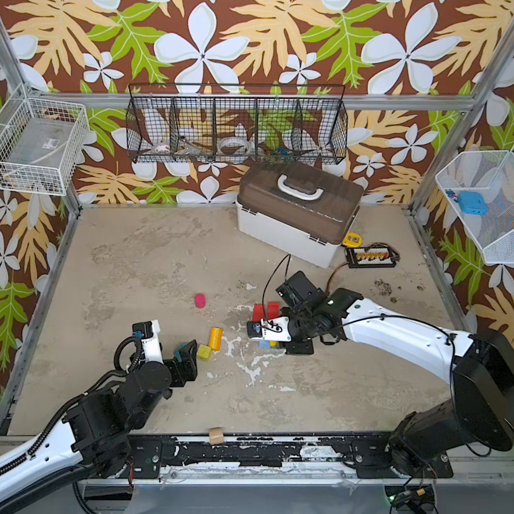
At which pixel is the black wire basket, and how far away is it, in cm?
(174, 124), 99.0 cm
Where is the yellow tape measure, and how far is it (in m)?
(351, 240), 1.112 m
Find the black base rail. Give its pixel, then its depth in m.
(228, 455), 0.764 m
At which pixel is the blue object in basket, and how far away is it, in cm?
(472, 202), 87.2 cm
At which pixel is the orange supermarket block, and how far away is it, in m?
(216, 334), 0.926 m
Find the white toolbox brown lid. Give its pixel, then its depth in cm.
(299, 207), 95.9 cm
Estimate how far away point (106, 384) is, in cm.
62.5
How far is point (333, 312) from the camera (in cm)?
60.7
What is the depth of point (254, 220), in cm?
102.8
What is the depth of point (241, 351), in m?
0.906
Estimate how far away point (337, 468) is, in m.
0.749
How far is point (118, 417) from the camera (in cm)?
59.8
